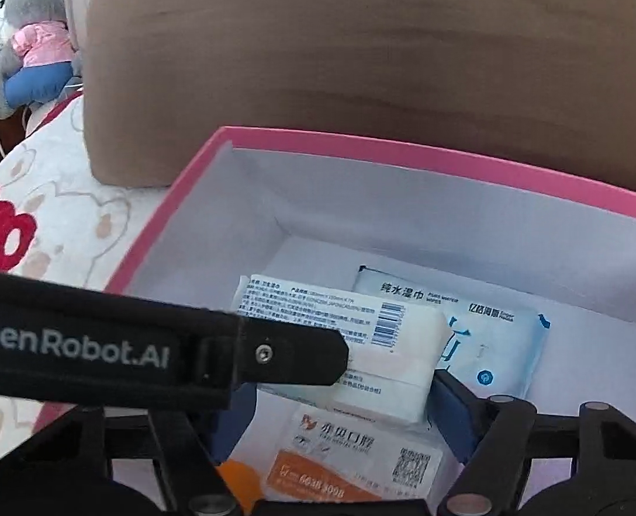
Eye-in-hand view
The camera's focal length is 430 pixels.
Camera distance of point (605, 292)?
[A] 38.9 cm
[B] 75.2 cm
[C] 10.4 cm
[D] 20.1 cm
D
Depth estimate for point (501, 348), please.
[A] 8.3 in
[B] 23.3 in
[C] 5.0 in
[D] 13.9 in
A
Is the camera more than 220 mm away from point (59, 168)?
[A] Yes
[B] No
A
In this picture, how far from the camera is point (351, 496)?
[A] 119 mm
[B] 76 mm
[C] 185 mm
C
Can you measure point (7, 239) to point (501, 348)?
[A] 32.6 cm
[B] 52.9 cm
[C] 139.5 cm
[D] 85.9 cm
B
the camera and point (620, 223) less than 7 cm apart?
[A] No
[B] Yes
A
